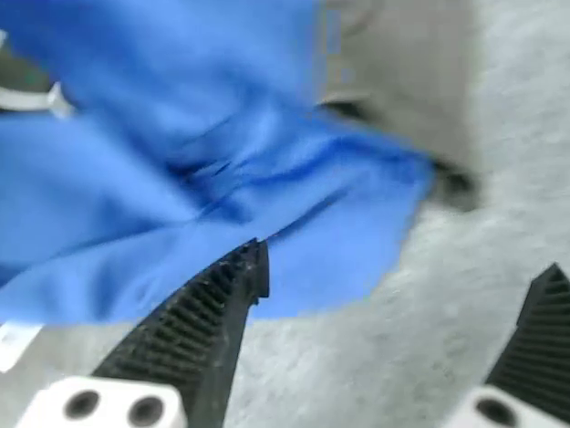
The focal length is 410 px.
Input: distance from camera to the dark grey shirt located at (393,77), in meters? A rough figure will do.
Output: Approximately 0.18m.
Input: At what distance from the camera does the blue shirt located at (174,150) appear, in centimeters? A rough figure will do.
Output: It's 19cm away.
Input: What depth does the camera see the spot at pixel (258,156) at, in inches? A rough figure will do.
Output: 7in from the camera.
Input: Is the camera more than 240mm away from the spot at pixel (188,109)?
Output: No.
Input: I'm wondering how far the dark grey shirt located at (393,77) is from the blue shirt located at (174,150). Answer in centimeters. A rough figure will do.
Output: Roughly 10cm.
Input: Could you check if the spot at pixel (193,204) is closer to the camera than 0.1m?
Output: No.
